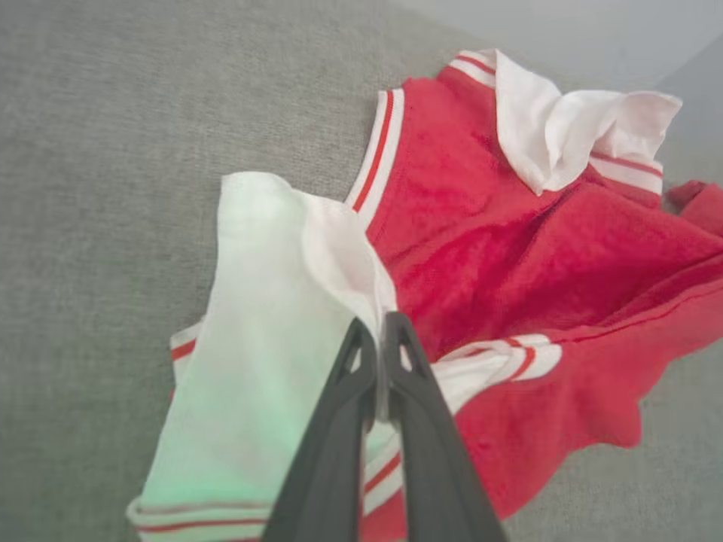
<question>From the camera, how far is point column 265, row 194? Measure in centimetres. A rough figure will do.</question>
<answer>Approximately 16cm.</answer>
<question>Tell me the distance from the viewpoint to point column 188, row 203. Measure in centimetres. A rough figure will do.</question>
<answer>Approximately 16cm.</answer>
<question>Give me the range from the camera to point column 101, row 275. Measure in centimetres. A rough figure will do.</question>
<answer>Approximately 14cm.</answer>
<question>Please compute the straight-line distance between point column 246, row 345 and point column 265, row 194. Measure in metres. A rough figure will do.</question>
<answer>Approximately 0.06m.</answer>
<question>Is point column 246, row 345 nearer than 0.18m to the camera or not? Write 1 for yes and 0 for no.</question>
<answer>1</answer>
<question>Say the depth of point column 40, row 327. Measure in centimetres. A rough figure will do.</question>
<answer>Approximately 13cm.</answer>
